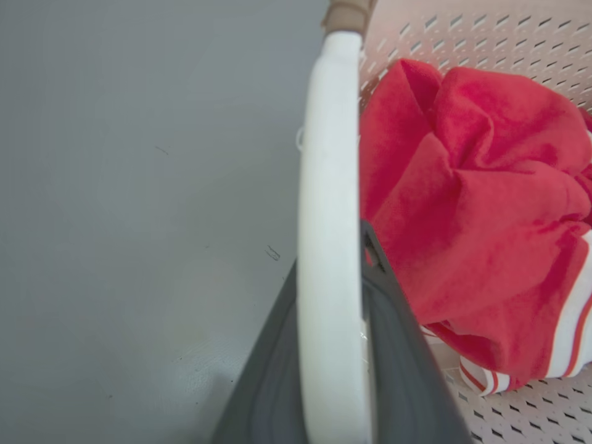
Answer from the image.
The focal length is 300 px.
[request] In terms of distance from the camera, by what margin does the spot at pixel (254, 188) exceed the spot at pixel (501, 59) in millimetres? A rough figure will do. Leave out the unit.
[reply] 258
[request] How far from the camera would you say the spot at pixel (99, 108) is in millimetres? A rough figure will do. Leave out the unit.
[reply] 394
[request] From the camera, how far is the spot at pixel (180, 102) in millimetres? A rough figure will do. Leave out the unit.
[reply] 407
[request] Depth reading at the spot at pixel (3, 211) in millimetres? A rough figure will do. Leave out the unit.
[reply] 371
